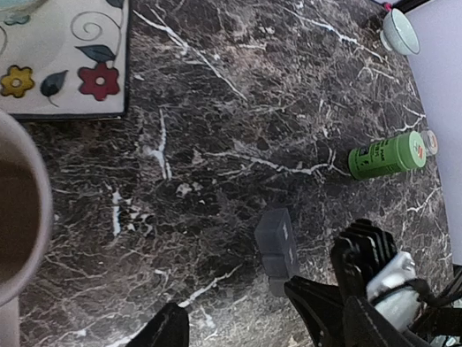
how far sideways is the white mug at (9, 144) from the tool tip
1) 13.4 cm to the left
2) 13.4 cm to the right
1
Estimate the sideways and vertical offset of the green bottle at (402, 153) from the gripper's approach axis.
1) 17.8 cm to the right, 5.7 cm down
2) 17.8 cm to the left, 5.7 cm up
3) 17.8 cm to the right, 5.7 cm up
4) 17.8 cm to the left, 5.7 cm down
1
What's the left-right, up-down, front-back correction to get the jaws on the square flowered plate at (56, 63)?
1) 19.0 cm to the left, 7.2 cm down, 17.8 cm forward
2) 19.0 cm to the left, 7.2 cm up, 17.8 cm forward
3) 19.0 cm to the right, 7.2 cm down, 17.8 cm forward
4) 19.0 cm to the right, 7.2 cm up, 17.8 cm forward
2
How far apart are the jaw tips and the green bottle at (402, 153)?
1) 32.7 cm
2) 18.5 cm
1
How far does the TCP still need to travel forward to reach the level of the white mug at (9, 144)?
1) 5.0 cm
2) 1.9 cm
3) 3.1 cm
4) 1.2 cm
1
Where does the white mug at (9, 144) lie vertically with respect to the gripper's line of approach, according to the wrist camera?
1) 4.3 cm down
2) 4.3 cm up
2
